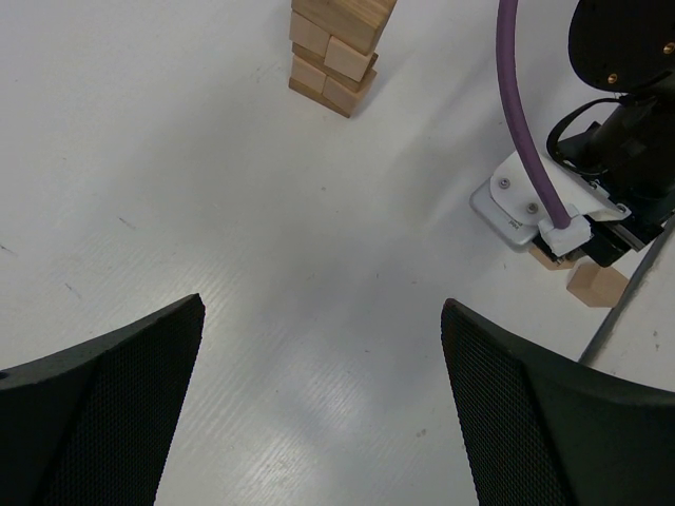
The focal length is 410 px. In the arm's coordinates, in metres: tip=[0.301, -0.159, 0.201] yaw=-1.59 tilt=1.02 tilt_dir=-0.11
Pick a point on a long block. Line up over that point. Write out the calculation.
Long block: pixel (357, 21)
Where the gripper would land: (295, 308)
Offset right in the image ≈ 0.028 m
Offset up in the image ≈ 0.174 m
Image right, in the arm's axes = (cos(yaw), sin(yaw)) = (cos(-1.59), sin(-1.59)) = (-0.019, -1.000)
Image up, in the arm's axes = (-sin(yaw), cos(yaw)) = (1.000, -0.019)
Move = offset right × image right + offset up × image up = 0.028 × (-0.019, -1.000) + 0.174 × (1.000, -0.019) = (0.173, -0.031) m
New position = tip + move = (0.301, -0.159) + (0.173, -0.031) = (0.474, -0.190) m
Length of the move = √(0.173² + (-0.031)²) = 0.176 m
Lined up before the move (within 0.02 m)? 0.176 ≥ 0.02, so no
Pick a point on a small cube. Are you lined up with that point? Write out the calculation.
Small cube: pixel (345, 60)
Where the gripper would land: (295, 308)
Offset right in the image ≈ 0.027 m
Offset up in the image ≈ 0.172 m
Image right, in the arm's axes = (cos(yaw), sin(yaw)) = (cos(-1.59), sin(-1.59)) = (-0.019, -1.000)
Image up, in the arm's axes = (-sin(yaw), cos(yaw)) = (1.000, -0.019)
Move = offset right × image right + offset up × image up = 0.027 × (-0.019, -1.000) + 0.172 × (1.000, -0.019) = (0.171, -0.030) m
New position = tip + move = (0.301, -0.159) + (0.171, -0.030) = (0.472, -0.189) m
Length of the move = √(0.171² + (-0.030)²) = 0.174 m
Lined up (within 0.02 m)? 0.174 ≥ 0.02, so no
